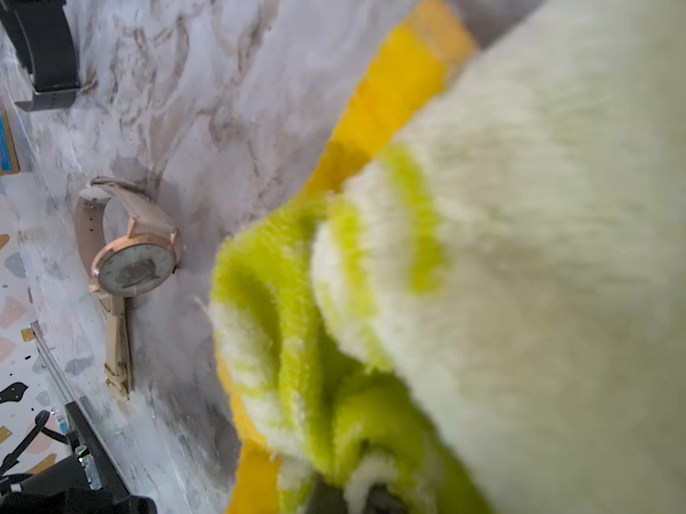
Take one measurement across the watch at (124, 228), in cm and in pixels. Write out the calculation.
Physical span: about 5.5 cm
Edge pixels: (113, 178), (140, 293)
Span in the image = sqrt((140 - 113)^2 + (293 - 178)^2) = 118 px
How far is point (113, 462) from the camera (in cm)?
40.5
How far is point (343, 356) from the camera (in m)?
0.08
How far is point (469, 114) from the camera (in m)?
0.06
